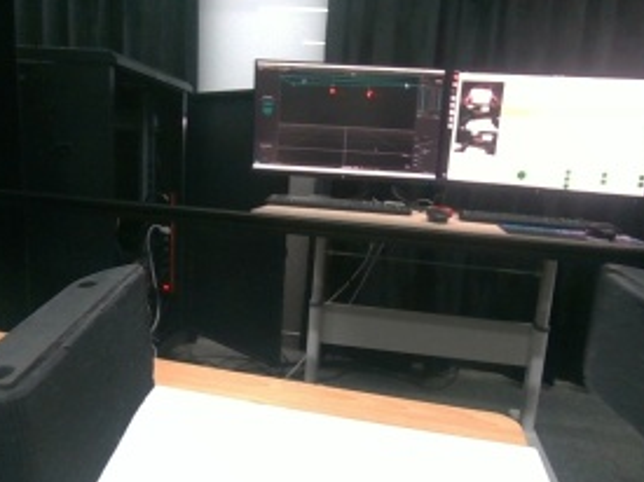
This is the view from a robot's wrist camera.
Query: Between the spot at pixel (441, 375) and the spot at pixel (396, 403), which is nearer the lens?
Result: the spot at pixel (396, 403)
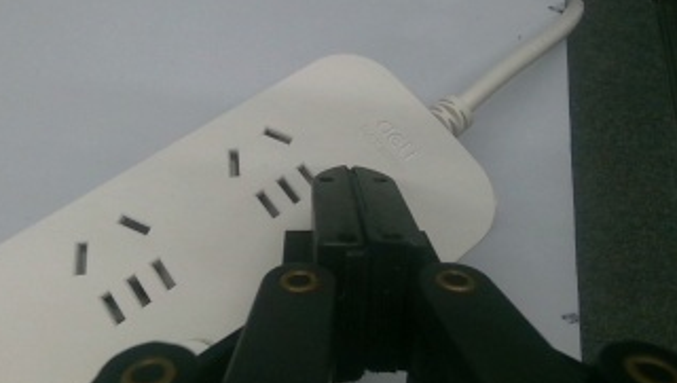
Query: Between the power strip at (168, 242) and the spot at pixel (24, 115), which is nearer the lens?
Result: the power strip at (168, 242)
